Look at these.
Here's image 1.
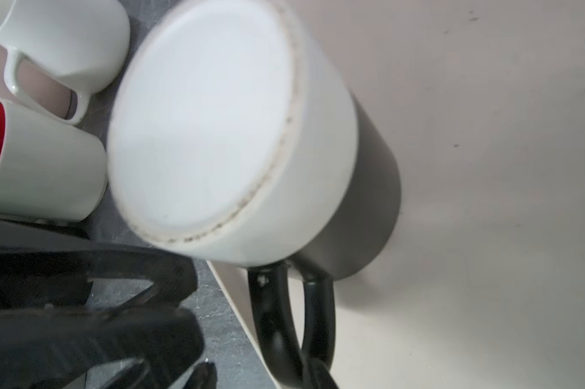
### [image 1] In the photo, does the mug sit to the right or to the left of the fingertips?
Left

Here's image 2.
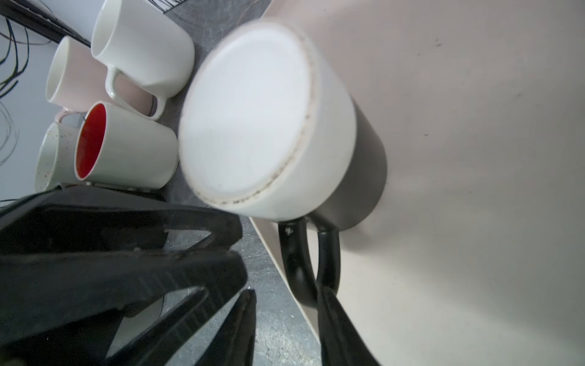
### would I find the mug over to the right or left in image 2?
Left

